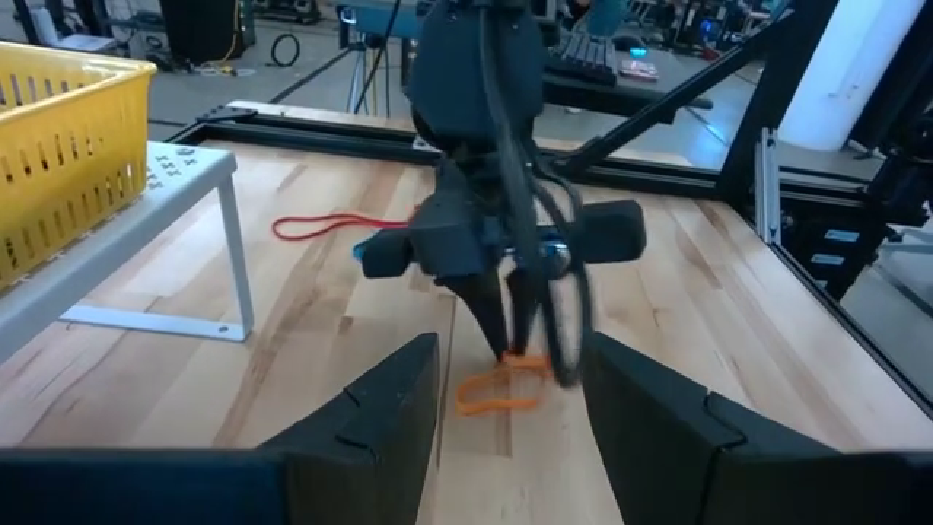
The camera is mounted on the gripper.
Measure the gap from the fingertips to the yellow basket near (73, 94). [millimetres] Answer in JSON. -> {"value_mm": 179}
